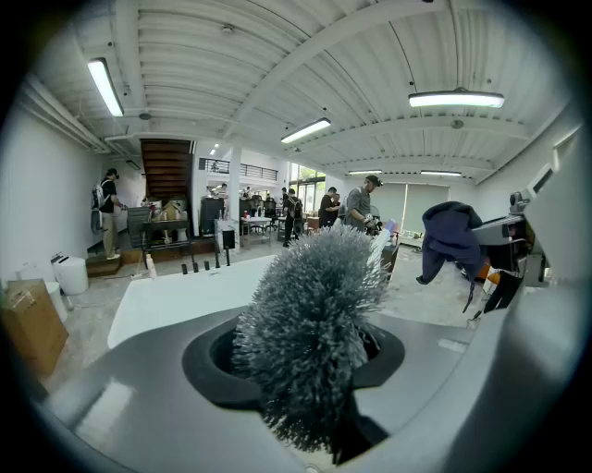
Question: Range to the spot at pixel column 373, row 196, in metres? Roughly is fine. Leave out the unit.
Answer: 5.1

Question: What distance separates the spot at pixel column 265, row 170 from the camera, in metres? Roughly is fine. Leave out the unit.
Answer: 5.4

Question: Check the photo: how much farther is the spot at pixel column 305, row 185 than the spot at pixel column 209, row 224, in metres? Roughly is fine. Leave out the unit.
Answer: 2.4

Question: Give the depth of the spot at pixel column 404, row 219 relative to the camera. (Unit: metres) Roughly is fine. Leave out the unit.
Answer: 4.5

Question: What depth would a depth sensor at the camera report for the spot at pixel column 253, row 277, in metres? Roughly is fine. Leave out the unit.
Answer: 1.1

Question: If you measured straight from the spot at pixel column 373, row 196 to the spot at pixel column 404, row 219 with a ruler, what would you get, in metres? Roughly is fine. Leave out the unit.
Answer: 1.5

